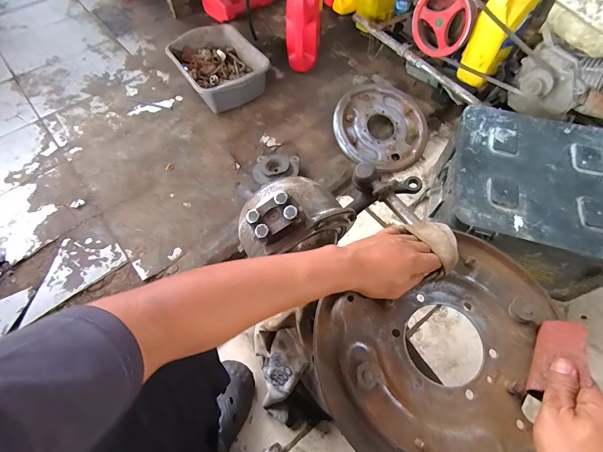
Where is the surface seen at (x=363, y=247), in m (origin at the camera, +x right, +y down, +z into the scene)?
(0.072, 0.026, 0.365)

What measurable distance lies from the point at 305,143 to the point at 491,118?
498 millimetres

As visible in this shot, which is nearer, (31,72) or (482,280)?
(482,280)

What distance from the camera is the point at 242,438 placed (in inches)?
24.24

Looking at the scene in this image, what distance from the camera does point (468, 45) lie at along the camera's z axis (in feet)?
2.920

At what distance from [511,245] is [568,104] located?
0.473m

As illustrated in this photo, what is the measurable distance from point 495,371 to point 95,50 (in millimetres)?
1459

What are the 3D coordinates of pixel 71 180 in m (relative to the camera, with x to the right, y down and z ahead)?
(-0.649, -0.128, 0.883)

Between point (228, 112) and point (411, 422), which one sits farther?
point (228, 112)

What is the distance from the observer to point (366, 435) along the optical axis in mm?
338

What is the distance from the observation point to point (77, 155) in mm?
926

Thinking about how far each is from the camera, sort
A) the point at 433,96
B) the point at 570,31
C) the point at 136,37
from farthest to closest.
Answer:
the point at 136,37 → the point at 433,96 → the point at 570,31

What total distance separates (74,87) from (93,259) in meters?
0.660

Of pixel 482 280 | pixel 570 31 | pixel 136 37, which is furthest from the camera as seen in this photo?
pixel 136 37

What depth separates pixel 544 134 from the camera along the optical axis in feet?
2.361

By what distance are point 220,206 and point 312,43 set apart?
64.8 centimetres

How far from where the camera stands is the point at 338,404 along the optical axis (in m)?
0.348

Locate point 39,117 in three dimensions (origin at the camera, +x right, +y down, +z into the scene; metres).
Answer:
(-0.815, -0.339, 0.972)

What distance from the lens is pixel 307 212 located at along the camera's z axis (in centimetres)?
44.3

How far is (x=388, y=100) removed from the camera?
0.977 m

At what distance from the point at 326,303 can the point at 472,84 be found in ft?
2.968

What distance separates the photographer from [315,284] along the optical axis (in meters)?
0.324

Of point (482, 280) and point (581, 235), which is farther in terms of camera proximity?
point (581, 235)
